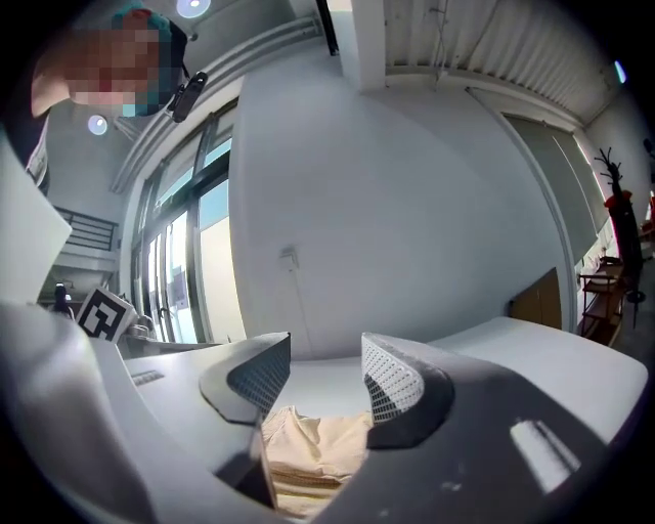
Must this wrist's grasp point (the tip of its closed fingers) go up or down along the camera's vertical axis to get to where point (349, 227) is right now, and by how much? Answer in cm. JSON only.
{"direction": "up", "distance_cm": 21.0}

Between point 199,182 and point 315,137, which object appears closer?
point 315,137

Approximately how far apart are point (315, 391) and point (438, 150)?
4.299ft

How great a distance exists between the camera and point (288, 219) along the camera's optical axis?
2.728ft

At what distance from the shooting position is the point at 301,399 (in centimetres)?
38.6

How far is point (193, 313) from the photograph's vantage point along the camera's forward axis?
4.192ft

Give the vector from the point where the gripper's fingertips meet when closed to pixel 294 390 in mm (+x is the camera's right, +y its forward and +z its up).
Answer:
(-108, 334, -406)

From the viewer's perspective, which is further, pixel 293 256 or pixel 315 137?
pixel 315 137

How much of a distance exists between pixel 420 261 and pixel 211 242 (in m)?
1.775

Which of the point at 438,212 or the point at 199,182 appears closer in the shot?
the point at 438,212

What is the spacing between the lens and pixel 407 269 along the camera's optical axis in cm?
66.3

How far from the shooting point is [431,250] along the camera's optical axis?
2.126ft

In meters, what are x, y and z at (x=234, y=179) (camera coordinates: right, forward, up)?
(-0.677, 0.963, 0.587)

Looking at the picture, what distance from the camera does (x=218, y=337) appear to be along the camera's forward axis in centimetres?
122.4

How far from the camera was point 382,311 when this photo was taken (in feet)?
2.176

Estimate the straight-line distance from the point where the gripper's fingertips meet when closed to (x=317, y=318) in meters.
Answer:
0.667

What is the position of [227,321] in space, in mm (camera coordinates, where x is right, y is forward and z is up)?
(-894, 1196, -562)

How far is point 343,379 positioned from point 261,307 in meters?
0.568

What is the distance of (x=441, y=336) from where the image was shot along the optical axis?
0.577 meters

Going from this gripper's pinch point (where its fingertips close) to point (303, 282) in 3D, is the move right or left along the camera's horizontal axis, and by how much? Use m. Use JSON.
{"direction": "left", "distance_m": 0.113}

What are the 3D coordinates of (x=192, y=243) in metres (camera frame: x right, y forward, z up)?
(-1.497, 1.402, 0.183)

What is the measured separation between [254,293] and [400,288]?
0.772 m

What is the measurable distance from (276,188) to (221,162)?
116.8 cm

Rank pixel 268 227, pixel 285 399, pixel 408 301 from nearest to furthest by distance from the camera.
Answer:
pixel 285 399 < pixel 408 301 < pixel 268 227

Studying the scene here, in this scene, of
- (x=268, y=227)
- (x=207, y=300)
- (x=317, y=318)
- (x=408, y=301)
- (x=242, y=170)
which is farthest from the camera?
(x=207, y=300)

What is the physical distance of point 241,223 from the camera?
2.955 ft

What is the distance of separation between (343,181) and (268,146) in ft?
2.185
